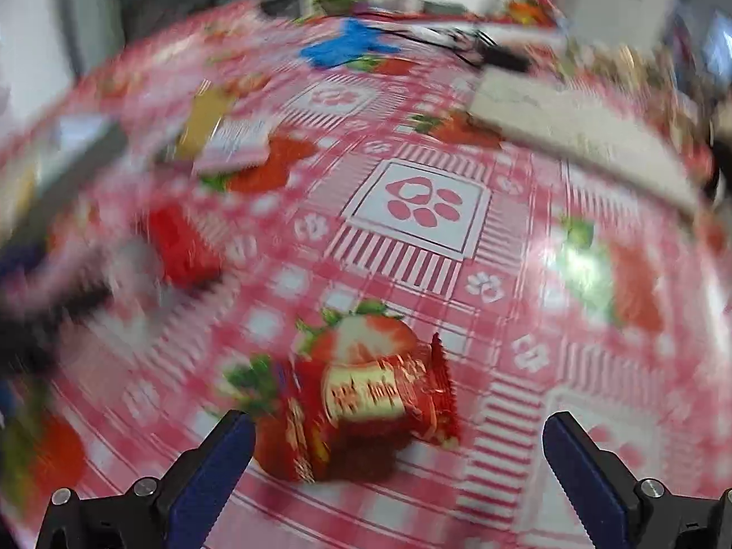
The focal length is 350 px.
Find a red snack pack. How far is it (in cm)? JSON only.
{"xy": [392, 397], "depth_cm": 11.0}
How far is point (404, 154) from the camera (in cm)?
23.0
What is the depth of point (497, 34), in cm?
204.4
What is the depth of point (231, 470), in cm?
8.8
